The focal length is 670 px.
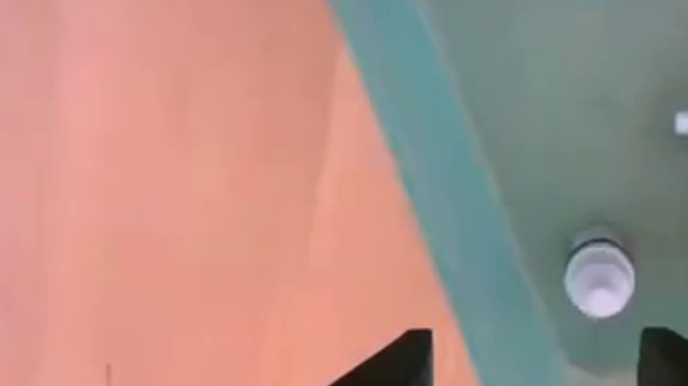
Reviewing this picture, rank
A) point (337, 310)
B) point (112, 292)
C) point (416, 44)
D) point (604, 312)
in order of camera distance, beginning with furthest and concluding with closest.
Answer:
point (112, 292) > point (337, 310) > point (416, 44) > point (604, 312)

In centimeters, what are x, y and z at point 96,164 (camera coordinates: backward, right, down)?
(-24.2, -8.0, -0.9)

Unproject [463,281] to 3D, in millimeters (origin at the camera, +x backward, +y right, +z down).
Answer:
(-205, 38, 28)

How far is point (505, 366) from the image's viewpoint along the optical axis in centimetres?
20.4

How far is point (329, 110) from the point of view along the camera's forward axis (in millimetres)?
213

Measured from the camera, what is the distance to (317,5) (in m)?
0.209

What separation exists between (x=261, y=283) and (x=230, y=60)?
71 mm

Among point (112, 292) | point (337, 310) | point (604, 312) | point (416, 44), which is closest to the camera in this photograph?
point (604, 312)

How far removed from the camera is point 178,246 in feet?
0.774

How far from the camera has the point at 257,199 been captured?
22.4cm

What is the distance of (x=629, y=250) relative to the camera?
0.187 meters

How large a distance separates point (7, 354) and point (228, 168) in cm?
11.4

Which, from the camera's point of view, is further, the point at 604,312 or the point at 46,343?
the point at 46,343

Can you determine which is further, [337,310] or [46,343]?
[46,343]

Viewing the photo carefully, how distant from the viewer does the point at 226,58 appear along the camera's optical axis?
0.221 meters

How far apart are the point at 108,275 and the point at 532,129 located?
5.99 inches

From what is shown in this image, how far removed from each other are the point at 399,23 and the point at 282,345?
4.37 inches

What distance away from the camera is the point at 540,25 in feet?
0.616

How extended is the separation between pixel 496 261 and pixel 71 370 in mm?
159

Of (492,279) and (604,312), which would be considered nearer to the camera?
(604,312)

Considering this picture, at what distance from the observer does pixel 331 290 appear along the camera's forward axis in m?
0.220

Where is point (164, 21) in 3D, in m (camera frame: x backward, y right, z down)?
(-0.227, -0.054, -0.053)

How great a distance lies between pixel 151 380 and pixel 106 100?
0.097 metres
